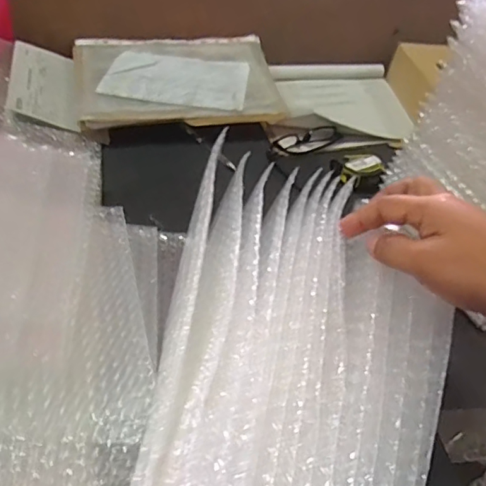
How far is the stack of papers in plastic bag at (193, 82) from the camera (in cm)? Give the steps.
Endpoints: (76, 83), (274, 80)
Real size ≈ 31.1 cm
Size in pixels = √((274 − 76)² + (83 − 80)²) = 198 px
Focal length ≈ 500 px
Distance from the camera = focal length × real size / size in pixels = 500 × 31.1 / 198 = 78.5 cm
